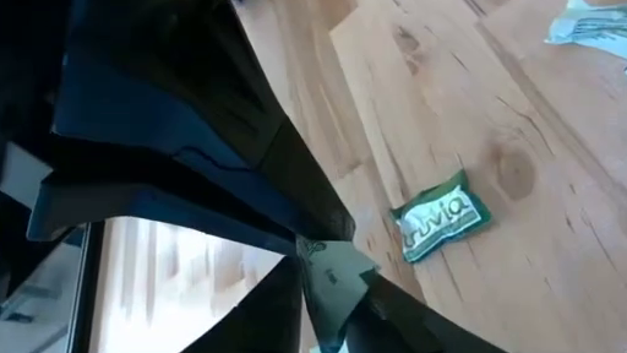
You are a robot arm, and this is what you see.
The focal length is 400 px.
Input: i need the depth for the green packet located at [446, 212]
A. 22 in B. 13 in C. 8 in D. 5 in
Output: C
